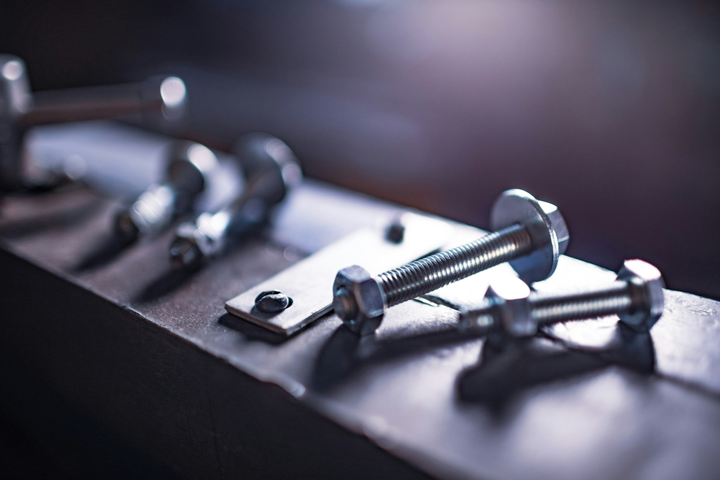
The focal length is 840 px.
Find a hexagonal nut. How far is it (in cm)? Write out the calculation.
Pixel: (646, 293)
Edge pixels: (640, 259), (646, 331)
Size in the image = sqrt((646 - 640)^2 + (331 - 259)^2) = 72 px
True size ≈ 1.5 cm
Distance from the camera = focal length * true size / size in the image = 840 * 1.5 / 72 = 17.5 cm
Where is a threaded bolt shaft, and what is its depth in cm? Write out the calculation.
Pixel: (569, 306)
Edge pixels: (464, 316), (661, 295)
Size in the image = sqrt((661 - 464)^2 + (316 - 295)^2) = 198 px
True size ≈ 4.0 cm
Distance from the camera = focal length * true size / size in the image = 840 * 4.0 / 198 = 17.0 cm
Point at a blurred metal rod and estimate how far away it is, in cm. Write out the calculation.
Pixel: (106, 102)
Edge pixels: (20, 116), (184, 92)
Size in the image = sqrt((184 - 20)^2 + (116 - 92)^2) = 166 px
True size ≈ 5.0 cm
Distance from the camera = focal length * true size / size in the image = 840 * 5.0 / 166 = 25.3 cm
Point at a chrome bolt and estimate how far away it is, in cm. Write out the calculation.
Pixel: (509, 243)
Edge pixels: (334, 308), (563, 219)
Size in the image = sqrt((563 - 334)^2 + (308 - 219)^2) = 246 px
True size ≈ 5.3 cm
Distance from the camera = focal length * true size / size in the image = 840 * 5.3 / 246 = 18.1 cm
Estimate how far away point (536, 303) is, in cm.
16.5
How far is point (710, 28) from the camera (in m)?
0.296
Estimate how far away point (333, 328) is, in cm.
17.8
